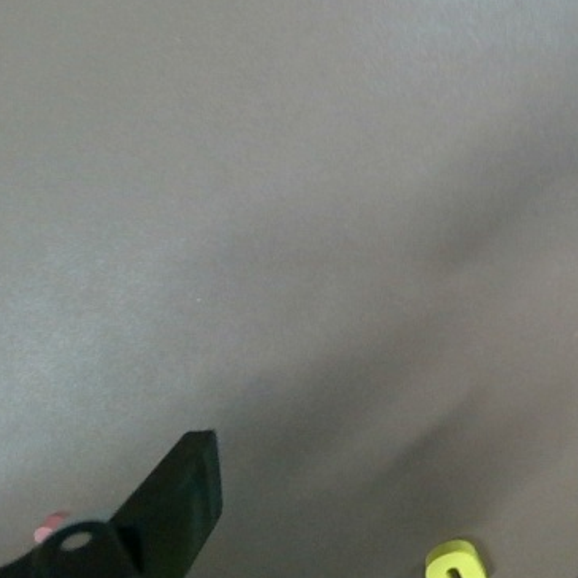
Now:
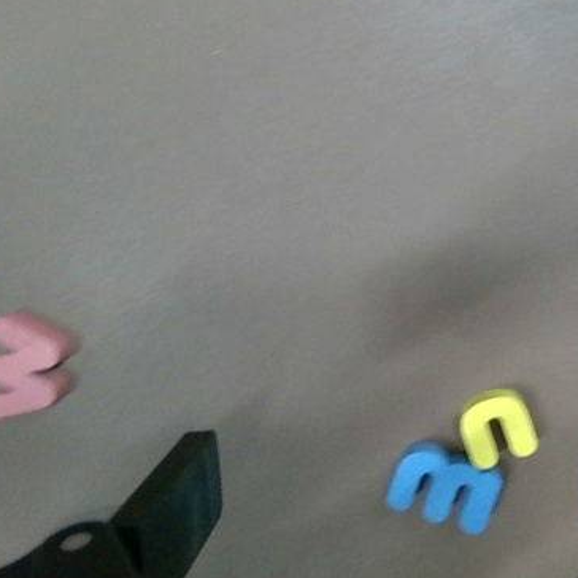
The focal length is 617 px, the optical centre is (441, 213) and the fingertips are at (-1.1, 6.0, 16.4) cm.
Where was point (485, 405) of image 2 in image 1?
[443, 559]
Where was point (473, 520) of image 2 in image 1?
out of view
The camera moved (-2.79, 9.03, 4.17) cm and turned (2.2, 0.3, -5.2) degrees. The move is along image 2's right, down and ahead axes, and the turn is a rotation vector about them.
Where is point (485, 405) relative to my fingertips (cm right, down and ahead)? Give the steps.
Same point in image 1: (443, 559)
Lens distortion: small
Without the rotation = (443, 559) rotated by (-2.2, -0.3, 5.2) degrees = (407, 589)
Disparity in y = 589 - 405 = 184 px
Pixels from centre = 589 - 213 = 376 px
Depth = (focal length * move down - pixels from centre * move ahead) / disparity = (617 * 9.03 - 376 * 4.17) / 184 = (5571.51 - 1567.92) / 184 = 4003.59 / 184 = 21.8 cm
Right of the camera = (x - centre x) * depth / focal length = (485 - 441) * 21.8 / 617 = 1.6 cm
Down from the camera = (y - centre y) * depth / focal length = (405 - 213) * 21.8 / 617 = 6.8 cm
Offset = (right, down, depth) - fingertips = (1.6, 6.8, 21.8) - (-1.1, 6.0, 16.4) = (2.7, 0.8, 5.4) cm
Is that point where the fingertips would close? no
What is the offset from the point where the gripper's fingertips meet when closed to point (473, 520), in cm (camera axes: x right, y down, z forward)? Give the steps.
Same point in image 1: out of view, so can't triangulate
Depth by eye: about 21.7 cm
Right of the camera = (x - centre x) * depth / focal length = (473 - 441) * 21.7 / 617 = 1.1 cm
Down from the camera = (y - centre y) * depth / focal length = (520 - 213) * 21.7 / 617 = 10.8 cm
Offset = (right, down, depth) - fingertips = (1.1, 10.8, 21.7) - (-1.1, 6.0, 16.4) = (2.2, 4.8, 5.3) cm
Is that point where the fingertips would close? no
